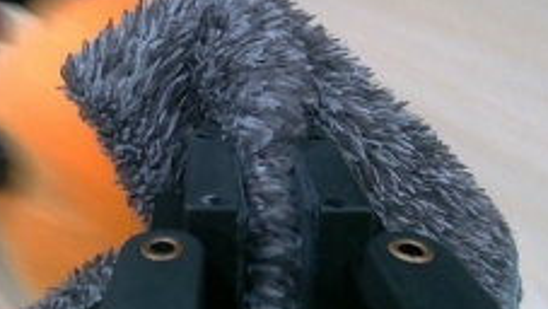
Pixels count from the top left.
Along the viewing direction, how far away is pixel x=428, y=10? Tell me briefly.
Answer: Roughly 15.9 inches from the viewpoint.
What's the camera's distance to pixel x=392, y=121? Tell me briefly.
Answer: Roughly 4.3 inches.
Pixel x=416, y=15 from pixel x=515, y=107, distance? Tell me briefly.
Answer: It's about 4.5 inches.
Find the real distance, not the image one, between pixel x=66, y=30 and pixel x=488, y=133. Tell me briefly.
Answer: roughly 9.4 inches
